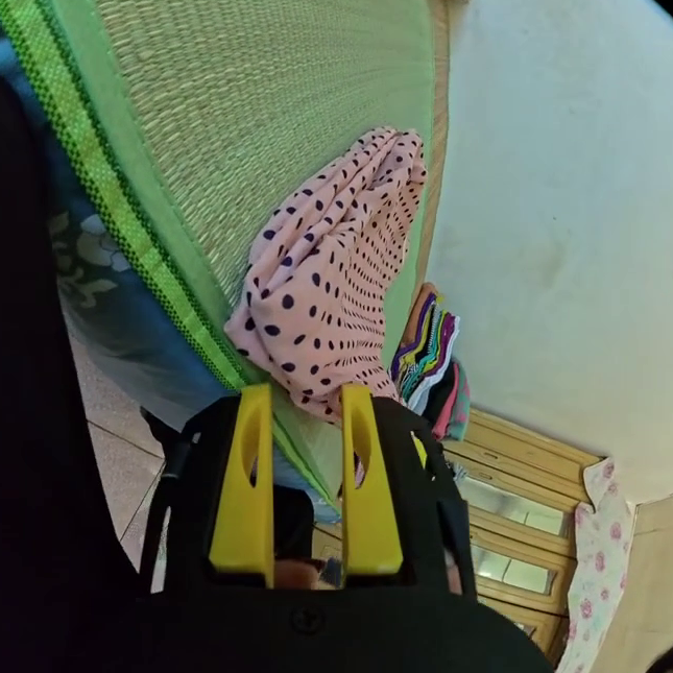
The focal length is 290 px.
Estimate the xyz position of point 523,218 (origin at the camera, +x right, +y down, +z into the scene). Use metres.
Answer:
(0.888, -0.599, 1.234)

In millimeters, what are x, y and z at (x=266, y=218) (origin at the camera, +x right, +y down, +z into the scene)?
(-68, -122, 288)

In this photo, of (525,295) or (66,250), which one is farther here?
(525,295)

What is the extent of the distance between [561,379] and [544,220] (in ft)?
3.94

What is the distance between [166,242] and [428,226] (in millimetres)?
1321

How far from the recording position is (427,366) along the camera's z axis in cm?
148.5

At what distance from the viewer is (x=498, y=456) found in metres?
2.16

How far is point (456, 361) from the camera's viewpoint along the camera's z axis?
2.12 m

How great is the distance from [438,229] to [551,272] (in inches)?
25.21

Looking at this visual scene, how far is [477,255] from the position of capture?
151.1 cm

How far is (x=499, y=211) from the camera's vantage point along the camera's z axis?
1277mm

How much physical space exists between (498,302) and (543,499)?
67.57 inches

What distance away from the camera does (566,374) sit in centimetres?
173.1

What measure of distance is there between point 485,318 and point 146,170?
195.9 centimetres

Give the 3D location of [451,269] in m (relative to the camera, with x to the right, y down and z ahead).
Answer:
(0.662, -0.403, 1.660)

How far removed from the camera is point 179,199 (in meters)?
0.19

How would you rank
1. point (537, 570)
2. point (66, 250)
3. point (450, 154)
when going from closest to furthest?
point (66, 250) < point (450, 154) < point (537, 570)

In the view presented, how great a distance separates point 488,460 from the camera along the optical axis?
2.14m

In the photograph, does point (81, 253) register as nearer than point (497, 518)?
Yes

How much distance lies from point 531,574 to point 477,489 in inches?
35.23

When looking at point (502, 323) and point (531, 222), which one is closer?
point (531, 222)

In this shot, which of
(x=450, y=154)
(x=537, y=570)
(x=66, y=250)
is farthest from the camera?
(x=537, y=570)

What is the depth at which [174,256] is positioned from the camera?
201mm
